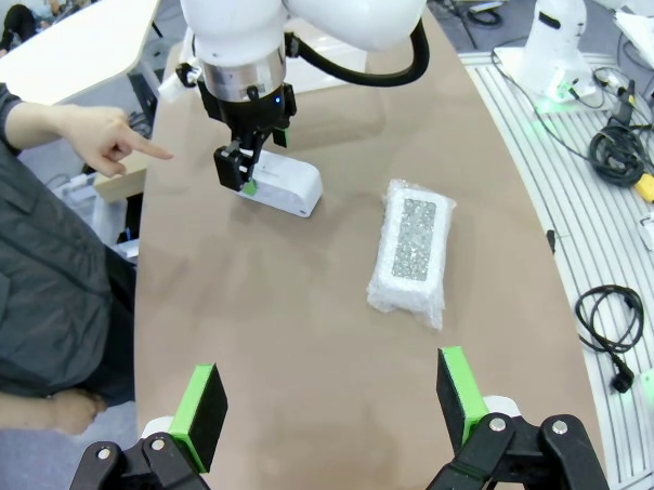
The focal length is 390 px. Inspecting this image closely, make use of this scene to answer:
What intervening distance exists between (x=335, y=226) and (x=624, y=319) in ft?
1.805

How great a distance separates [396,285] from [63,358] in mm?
521

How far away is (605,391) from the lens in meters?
0.513

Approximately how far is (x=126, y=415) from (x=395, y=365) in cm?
131.5

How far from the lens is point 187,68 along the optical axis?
42.6cm

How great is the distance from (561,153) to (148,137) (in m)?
1.926

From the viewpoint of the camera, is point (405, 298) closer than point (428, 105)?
Yes

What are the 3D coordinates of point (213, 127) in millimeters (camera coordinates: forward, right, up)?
(654, -199, 209)

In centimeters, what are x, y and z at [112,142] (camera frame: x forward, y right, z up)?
(45.3, -28.2, 13.7)

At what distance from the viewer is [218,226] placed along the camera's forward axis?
56.3cm

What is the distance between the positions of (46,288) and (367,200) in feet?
1.637

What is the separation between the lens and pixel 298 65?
0.595 meters

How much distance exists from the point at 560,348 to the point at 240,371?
1.351 ft

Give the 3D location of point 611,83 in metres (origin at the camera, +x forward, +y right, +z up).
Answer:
(0.790, 0.755, 0.435)

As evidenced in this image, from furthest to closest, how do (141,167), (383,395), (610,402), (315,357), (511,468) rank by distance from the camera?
1. (141,167)
2. (610,402)
3. (315,357)
4. (383,395)
5. (511,468)

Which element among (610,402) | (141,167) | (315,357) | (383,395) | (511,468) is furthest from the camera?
(141,167)

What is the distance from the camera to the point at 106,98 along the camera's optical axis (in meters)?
2.173

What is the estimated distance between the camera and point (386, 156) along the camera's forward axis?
58.8cm

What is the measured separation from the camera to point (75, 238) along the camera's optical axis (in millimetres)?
568

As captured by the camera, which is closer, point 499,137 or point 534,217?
point 534,217

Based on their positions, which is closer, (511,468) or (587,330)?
(511,468)

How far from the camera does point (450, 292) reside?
486 millimetres

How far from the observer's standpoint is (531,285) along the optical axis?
0.478 m
